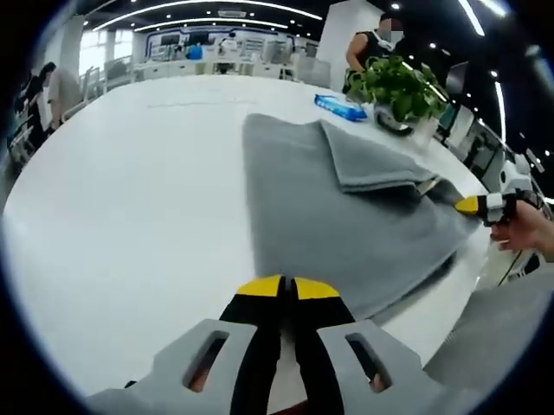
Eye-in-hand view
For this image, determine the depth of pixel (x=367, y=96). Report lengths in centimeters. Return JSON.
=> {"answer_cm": 56.8}
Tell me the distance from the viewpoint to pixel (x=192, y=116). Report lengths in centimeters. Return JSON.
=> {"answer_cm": 30.0}
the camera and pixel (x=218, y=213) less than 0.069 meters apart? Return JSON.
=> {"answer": false}
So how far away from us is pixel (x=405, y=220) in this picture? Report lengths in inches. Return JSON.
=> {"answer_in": 7.5}
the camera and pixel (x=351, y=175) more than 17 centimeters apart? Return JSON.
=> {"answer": true}
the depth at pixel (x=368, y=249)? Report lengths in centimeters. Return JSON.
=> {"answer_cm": 15.1}
